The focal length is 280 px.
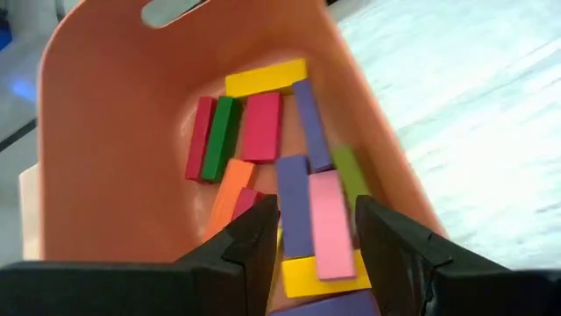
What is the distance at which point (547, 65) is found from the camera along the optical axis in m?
0.21

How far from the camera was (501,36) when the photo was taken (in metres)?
0.22

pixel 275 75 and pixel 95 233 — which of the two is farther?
pixel 275 75

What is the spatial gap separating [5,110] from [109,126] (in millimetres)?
2274

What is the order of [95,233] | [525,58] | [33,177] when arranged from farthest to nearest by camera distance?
1. [33,177]
2. [525,58]
3. [95,233]

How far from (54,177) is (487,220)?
276 mm

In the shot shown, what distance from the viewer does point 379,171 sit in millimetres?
190

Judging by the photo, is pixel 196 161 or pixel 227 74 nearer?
pixel 196 161

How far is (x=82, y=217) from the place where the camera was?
0.547 ft

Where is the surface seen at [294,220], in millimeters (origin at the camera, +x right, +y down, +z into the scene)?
(8, 44, 208)

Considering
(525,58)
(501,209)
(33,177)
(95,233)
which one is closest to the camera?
(95,233)

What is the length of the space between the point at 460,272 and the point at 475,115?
0.664 feet

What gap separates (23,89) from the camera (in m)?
1.78

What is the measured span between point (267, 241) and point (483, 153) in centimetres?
19.6

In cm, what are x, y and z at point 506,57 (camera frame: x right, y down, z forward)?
(17.3, -8.0, 21.8)

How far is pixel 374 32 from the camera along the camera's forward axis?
0.846 ft

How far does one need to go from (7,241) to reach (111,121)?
185.3 centimetres

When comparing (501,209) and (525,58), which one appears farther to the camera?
(525,58)

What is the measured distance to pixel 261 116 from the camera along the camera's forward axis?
0.796ft

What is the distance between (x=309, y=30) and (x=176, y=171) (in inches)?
6.61

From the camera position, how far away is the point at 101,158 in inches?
7.67

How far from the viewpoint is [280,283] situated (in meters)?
0.22

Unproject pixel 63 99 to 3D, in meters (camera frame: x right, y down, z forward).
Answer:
(-0.144, -0.040, 0.184)
